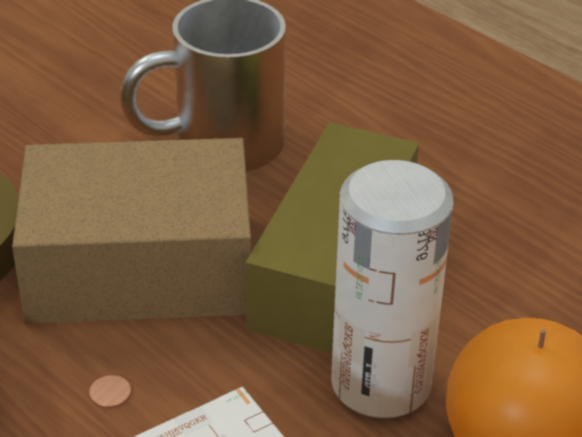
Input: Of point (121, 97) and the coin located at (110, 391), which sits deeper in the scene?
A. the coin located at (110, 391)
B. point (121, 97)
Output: B.
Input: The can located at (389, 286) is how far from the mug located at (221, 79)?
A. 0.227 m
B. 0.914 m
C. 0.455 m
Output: A.
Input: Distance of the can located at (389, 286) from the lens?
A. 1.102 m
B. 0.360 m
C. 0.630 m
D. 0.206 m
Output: C.
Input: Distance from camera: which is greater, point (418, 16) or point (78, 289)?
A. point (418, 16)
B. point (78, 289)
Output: A.
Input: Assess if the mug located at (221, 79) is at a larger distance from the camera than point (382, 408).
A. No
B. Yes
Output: B.
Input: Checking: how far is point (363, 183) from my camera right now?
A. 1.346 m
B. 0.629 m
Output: B.
